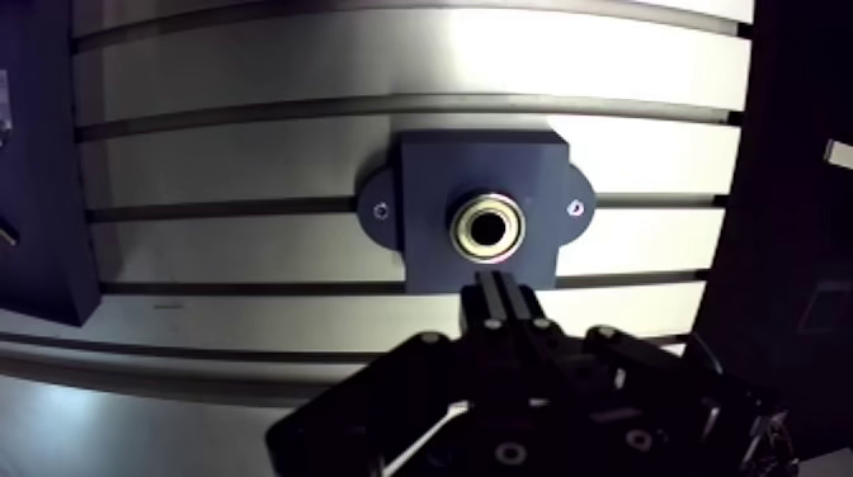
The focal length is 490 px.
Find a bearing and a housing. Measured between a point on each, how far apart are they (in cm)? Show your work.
Bearing: at (463, 226), depth ≈ 21.5 cm
Housing: at (438, 171), depth ≈ 21.0 cm
Offset across the image ≈ 2.6 cm
Depth offset = 21.5 - 21.0 = 0.5 cm
Distance = √(offset across the image² + depth offset²) = √(2.6² + 0.5²) = 2.6 cm
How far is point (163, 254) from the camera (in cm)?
25.6
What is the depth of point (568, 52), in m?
0.208
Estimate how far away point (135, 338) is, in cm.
28.4
